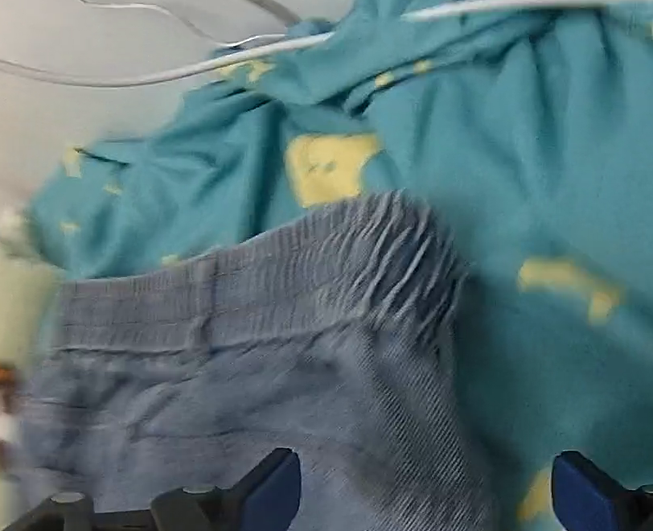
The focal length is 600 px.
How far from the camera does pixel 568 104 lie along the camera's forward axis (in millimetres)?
188

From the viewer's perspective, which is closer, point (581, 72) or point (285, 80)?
point (581, 72)

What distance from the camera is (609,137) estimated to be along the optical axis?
6.53 inches

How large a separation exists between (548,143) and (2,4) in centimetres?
43.8

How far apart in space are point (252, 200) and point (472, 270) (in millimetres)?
155

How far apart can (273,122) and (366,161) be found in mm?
103

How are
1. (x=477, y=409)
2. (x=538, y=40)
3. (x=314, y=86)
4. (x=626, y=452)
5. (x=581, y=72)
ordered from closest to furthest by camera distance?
1. (x=626, y=452)
2. (x=477, y=409)
3. (x=581, y=72)
4. (x=538, y=40)
5. (x=314, y=86)

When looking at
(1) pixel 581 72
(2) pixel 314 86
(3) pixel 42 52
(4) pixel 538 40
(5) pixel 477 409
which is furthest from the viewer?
(3) pixel 42 52

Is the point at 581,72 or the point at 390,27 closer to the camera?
the point at 581,72

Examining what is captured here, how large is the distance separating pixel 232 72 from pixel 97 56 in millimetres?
205

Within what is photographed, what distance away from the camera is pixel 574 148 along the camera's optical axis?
0.174 metres

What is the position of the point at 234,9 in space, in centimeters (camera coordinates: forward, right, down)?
(34.6, -6.1, -15.7)

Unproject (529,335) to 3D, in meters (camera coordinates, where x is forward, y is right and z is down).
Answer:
(0.161, 0.056, 0.019)

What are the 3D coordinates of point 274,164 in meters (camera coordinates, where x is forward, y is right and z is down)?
(0.319, -0.028, -0.054)

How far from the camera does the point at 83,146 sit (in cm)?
69.3

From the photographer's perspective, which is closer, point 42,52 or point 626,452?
point 626,452

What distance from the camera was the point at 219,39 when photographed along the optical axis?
0.384 m

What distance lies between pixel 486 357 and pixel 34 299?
44.1cm

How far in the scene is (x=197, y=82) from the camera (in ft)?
1.468

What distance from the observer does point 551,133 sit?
7.45 inches

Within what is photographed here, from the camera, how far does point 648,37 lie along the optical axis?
0.596ft

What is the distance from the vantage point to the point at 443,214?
20.3cm
